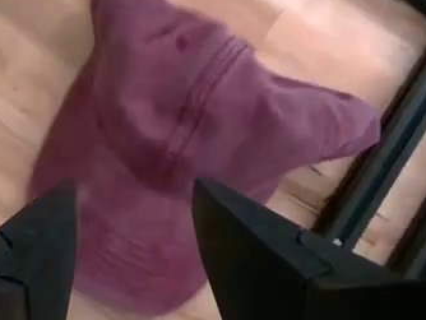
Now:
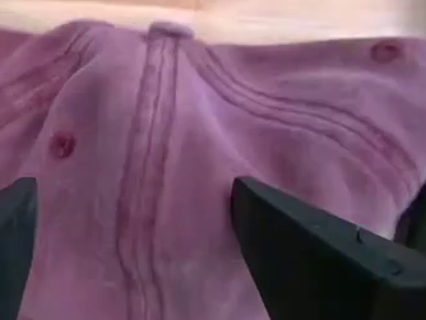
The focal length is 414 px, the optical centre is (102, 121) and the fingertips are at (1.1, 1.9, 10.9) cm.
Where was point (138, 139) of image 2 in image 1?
[214, 61]
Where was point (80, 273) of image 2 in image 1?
[156, 108]
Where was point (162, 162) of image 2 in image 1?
[218, 81]
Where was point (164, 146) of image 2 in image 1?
[221, 75]
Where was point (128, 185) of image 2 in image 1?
[199, 80]
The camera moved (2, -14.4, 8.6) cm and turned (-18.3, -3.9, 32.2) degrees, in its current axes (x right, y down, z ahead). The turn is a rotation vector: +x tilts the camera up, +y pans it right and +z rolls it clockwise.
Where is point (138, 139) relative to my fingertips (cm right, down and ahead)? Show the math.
Same point in image 1: (214, 61)
Lens distortion: small
Corrected for the turn = (214, 61) rotated by (18.3, 3.9, -32.2) degrees = (163, -151)
Shift in y = -151 - 139 = -290 px
Pixels from centre = -151 - 121 = -272 px
Depth = (focal length × move down - pixels from centre × move ahead) / shift = (414 × (-14.4) - (-272) × 8.6) / (-290) = (-5961.6 - (-2339.2)) / (-290) = -3622.4 / (-290) = 12.5 cm
Right of the camera = (x - centre x) × depth / focal length = (138 - 102) × 12.5 / 414 = 1.1 cm
Down from the camera = (y - centre y) × depth / focal length = (139 - 121) × 12.5 / 414 = 0.5 cm
Offset = (right, down, depth) - fingertips = (1.1, 0.5, 12.5) - (1.1, 1.9, 10.9) = (0.0, -1.4, 1.6) cm
Between the fingers? no
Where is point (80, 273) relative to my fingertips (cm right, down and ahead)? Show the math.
Same point in image 1: (156, 108)
Lens distortion: small
Corrected for the turn = (156, 108) rotated by (18.3, 3.9, -32.2) degrees = (134, -62)
Shift in y = -62 - 273 = -335 px
Pixels from centre = -62 - 121 = -183 px
Depth = (focal length × move down - pixels from centre × move ahead) / shift = (414 × (-14.4) - (-183) × 8.6) / (-335) = (-5961.6 - (-1573.8)) / (-335) = -4387.8 / (-335) = 13.1 cm
Right of the camera = (x - centre x) × depth / focal length = (80 - 102) × 13.1 / 414 = -0.7 cm
Down from the camera = (y - centre y) × depth / focal length = (273 - 121) × 13.1 / 414 = 4.8 cm
Offset = (right, down, depth) - fingertips = (-0.7, 4.8, 13.1) - (1.1, 1.9, 10.9) = (-1.8, 2.9, 2.2) cm
Between the fingers? no
